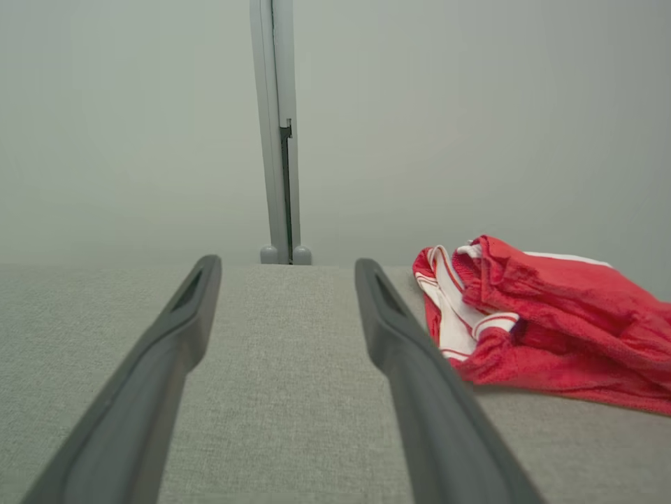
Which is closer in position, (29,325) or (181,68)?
(29,325)

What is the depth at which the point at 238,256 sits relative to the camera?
738mm

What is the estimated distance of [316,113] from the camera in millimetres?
606

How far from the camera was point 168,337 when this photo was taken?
7.2cm

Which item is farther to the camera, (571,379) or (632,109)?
(632,109)

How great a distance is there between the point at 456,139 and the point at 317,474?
1.904ft

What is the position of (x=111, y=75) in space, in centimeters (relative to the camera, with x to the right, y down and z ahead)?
(-40.7, -32.3, 57.1)

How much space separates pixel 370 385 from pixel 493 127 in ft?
1.749

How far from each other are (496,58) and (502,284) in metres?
0.464

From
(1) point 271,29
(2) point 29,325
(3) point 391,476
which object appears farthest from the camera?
(1) point 271,29

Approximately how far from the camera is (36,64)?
1.832 feet

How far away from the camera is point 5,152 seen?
2.088 feet

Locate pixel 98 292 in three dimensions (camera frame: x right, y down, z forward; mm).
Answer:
(-272, 46, 364)

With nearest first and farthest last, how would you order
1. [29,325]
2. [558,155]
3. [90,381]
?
1. [90,381]
2. [29,325]
3. [558,155]

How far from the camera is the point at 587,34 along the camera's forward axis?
1.812 feet

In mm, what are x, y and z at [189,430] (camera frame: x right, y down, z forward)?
(-96, 118, 217)

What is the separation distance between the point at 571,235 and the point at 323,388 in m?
0.659

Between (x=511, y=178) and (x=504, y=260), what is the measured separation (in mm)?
442

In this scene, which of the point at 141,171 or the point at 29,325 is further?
the point at 141,171

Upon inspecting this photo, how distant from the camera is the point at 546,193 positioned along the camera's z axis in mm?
671

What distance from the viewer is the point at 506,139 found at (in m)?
0.626

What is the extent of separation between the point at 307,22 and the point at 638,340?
0.574m

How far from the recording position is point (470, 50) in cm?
56.1
